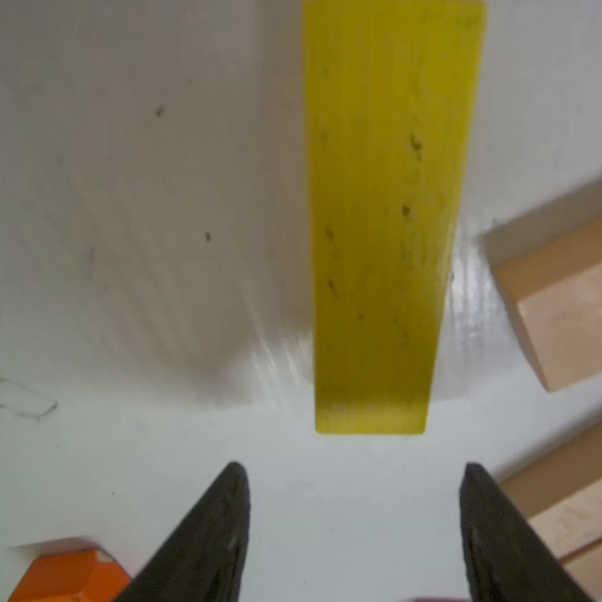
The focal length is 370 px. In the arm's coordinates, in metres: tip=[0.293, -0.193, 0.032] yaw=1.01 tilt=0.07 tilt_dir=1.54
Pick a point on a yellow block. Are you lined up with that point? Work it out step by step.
Yellow block: at (384, 212)
Going straight down, the gripper lands at: (350, 423)
Offset right in the image ~ 0.006 m
Offset up in the image ~ 0.066 m
Image right, in the arm's axes = (cos(yaw), sin(yaw)) = (cos(1.01), sin(1.01)) = (0.532, 0.847)
Image up, in the arm's axes = (-sin(yaw), cos(yaw)) = (-0.847, 0.532)
Move = offset right * image right + offset up * image up = 0.006 * (0.532, 0.847) + 0.066 * (-0.847, 0.532) = (-0.053, 0.040) m
Goal = tip + move = (0.293, -0.193) + (-0.053, 0.040) = (0.240, -0.153) m
Length of the move = sqrt((-0.053)**2 + 0.040**2) = 0.066 m
Lined up (within 0.02 m)? 0.066 >= 0.02, so no
